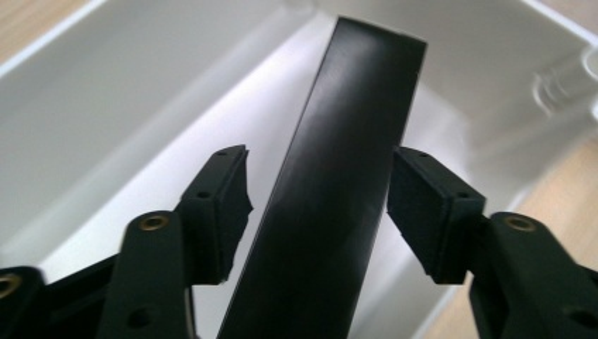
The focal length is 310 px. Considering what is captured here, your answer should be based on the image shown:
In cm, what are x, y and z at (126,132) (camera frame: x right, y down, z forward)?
(-11.0, -2.4, 19.4)

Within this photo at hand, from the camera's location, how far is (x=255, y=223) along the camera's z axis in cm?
18.4

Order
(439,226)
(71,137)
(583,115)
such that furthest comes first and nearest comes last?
1. (71,137)
2. (583,115)
3. (439,226)

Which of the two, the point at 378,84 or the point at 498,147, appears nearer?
the point at 378,84

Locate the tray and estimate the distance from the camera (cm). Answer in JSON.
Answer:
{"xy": [106, 106], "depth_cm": 17.2}

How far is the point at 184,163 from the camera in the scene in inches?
7.70

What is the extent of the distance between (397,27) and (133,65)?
0.16 m

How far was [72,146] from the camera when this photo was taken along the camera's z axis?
172 millimetres

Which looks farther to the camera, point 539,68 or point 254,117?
point 254,117

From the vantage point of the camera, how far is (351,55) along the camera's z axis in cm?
14.9

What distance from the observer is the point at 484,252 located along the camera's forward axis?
0.238ft

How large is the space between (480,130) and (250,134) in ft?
0.47

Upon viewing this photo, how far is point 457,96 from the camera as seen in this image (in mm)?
193

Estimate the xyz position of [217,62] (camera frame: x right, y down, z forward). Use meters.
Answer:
(-0.057, -0.075, 0.214)

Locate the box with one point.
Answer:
[339, 184]

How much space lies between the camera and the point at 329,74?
0.479ft

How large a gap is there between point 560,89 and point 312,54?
0.474 ft

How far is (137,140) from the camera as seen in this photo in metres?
0.20

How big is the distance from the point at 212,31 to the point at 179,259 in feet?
0.57
